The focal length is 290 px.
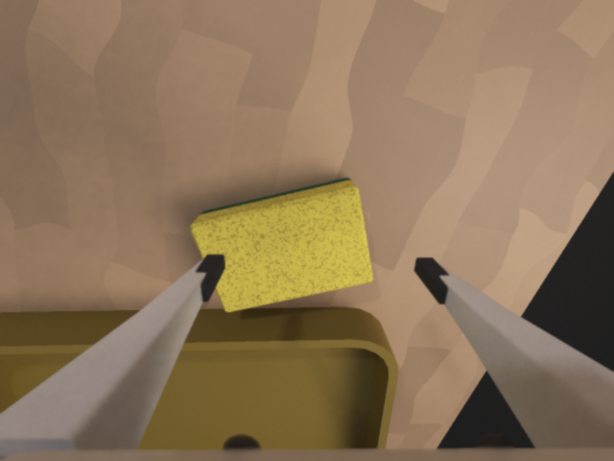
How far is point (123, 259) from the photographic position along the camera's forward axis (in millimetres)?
200

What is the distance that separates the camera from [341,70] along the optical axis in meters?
0.16

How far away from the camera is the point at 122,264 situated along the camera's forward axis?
202 mm

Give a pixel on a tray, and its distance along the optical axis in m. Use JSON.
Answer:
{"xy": [234, 380], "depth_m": 0.244}

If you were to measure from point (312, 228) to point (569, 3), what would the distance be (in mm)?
177

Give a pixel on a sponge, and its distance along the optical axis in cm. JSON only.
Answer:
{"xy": [287, 244], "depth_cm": 17.2}

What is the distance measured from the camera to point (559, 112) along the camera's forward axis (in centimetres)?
17.3

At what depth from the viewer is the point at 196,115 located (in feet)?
0.55

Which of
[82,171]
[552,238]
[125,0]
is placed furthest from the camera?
[552,238]

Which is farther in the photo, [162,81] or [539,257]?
[539,257]

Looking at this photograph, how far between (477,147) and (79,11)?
0.23 metres

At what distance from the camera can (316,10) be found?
14.9cm

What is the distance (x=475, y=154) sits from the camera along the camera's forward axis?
18.0 cm

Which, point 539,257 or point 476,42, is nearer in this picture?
point 476,42

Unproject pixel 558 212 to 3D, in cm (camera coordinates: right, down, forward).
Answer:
(16.9, -1.2, 19.8)

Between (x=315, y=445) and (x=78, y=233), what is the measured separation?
0.891ft

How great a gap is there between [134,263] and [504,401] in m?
1.95

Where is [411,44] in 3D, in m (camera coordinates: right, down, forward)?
(0.055, -0.099, 0.156)

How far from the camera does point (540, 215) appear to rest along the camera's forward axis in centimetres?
19.8
